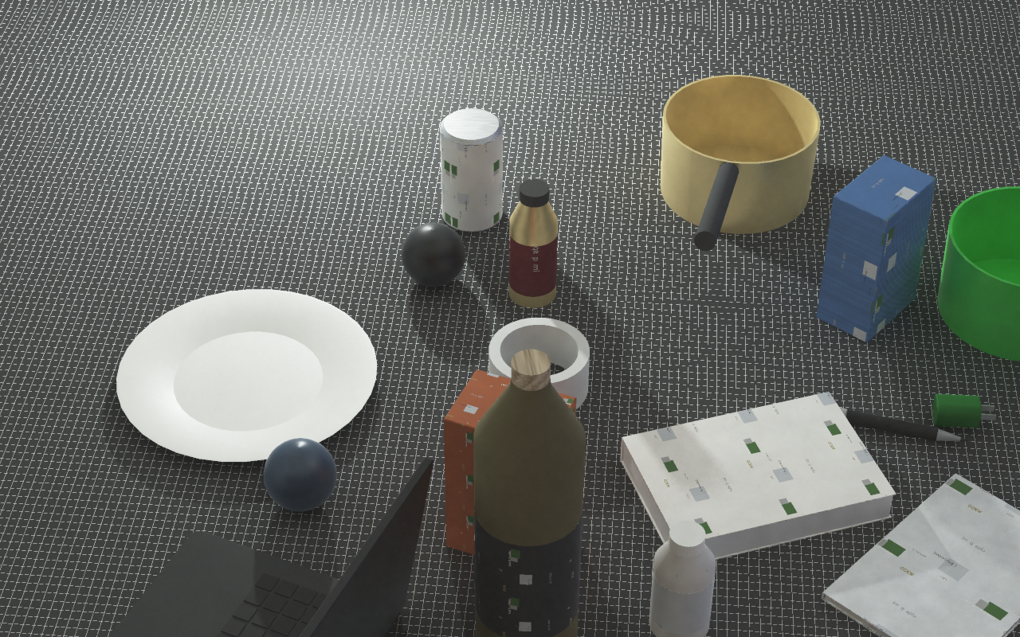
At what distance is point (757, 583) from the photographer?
1.72 metres

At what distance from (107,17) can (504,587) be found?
3.795ft

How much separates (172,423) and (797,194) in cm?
71.7

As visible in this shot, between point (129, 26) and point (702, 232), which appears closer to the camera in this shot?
point (702, 232)

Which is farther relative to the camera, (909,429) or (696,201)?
(696,201)

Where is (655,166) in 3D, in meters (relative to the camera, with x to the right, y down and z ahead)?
(0.164, -0.171, 2.201)

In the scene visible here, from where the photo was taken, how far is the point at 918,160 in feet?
7.26

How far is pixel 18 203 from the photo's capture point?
214.1 cm

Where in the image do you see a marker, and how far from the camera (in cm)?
(899, 426), 186.0 cm

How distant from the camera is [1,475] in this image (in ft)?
5.97

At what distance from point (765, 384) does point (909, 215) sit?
0.715ft

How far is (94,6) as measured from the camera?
8.060 ft

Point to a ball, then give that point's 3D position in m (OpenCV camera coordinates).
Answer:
(300,474), at (-0.188, 0.140, 1.741)

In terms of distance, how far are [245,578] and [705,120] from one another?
80.8 cm

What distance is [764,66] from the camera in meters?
2.36

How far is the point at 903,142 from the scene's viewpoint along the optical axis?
2.24 m

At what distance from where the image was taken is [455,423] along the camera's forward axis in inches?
64.90

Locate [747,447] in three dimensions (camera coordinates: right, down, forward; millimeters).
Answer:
(220, 120, 1808)

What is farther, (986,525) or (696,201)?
(696,201)
